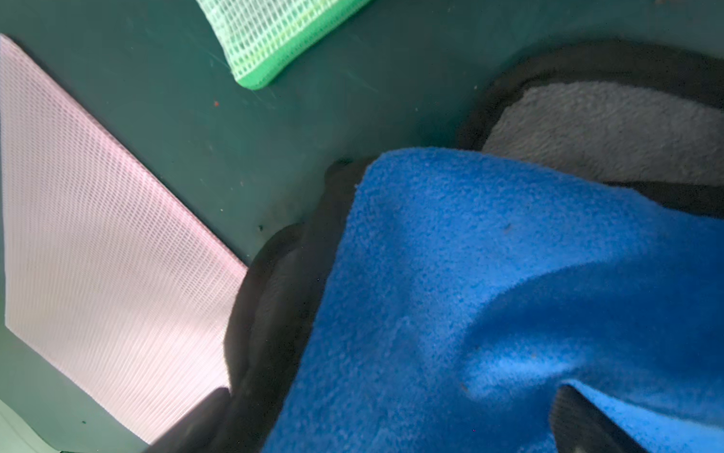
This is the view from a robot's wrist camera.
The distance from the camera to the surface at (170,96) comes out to 15.8cm.
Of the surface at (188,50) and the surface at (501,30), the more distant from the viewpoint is the surface at (188,50).
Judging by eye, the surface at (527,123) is 10.7cm from the camera.
